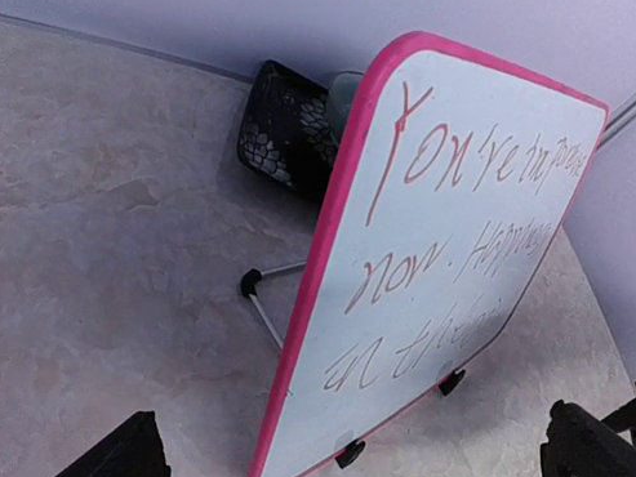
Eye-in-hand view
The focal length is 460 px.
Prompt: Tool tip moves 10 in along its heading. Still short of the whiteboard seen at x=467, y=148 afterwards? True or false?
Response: False

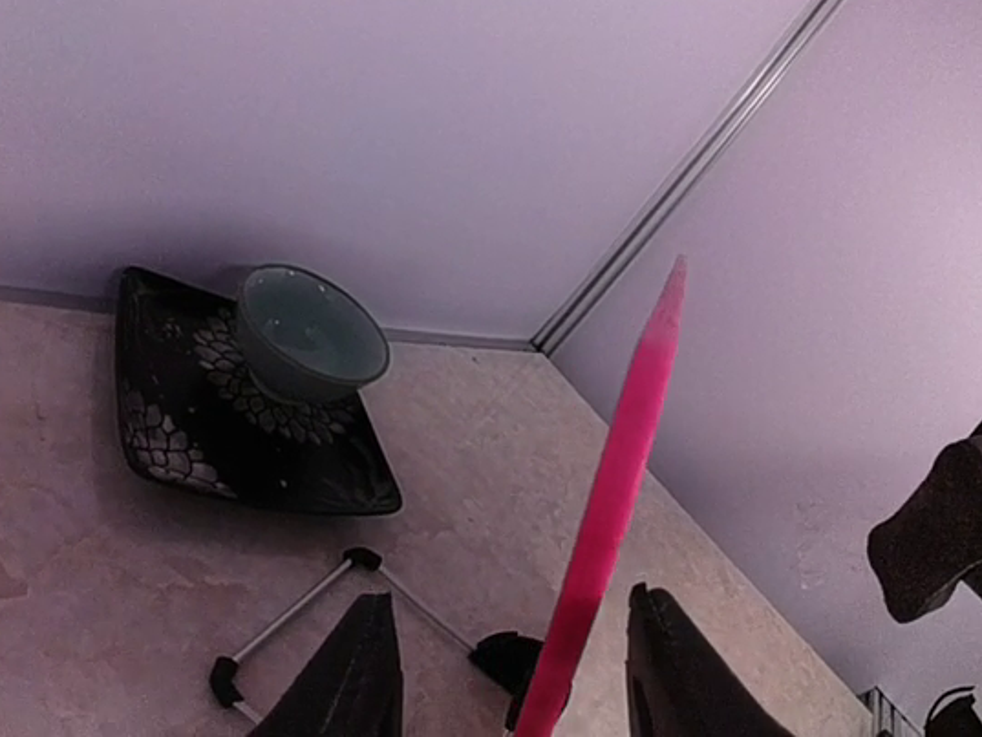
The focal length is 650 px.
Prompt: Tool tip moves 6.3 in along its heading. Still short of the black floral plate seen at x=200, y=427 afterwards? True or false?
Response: True

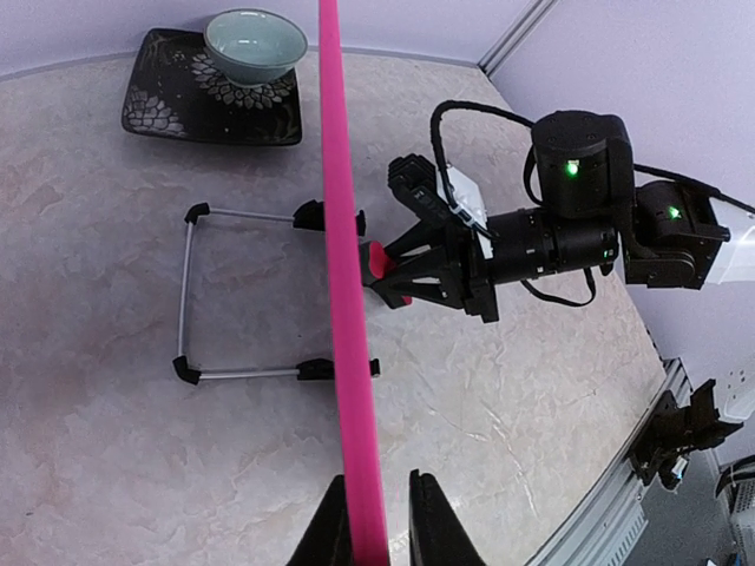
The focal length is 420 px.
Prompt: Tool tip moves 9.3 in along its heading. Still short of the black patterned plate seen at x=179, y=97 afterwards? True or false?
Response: True

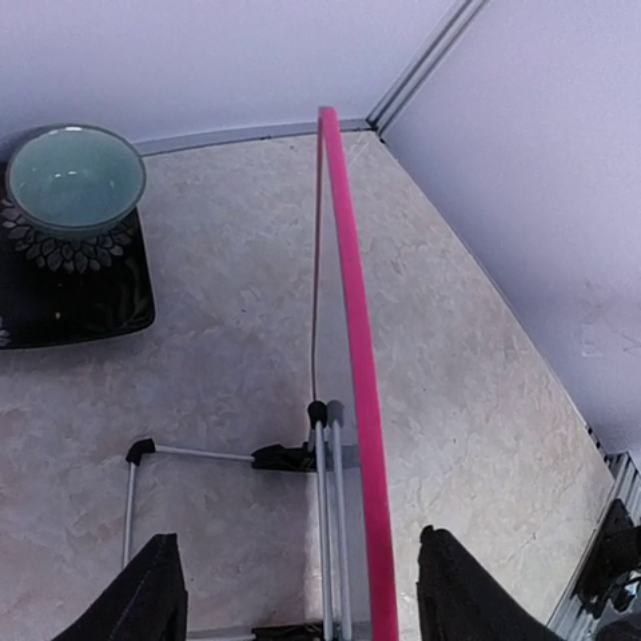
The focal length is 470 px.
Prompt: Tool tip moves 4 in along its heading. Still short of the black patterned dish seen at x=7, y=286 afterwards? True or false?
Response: True

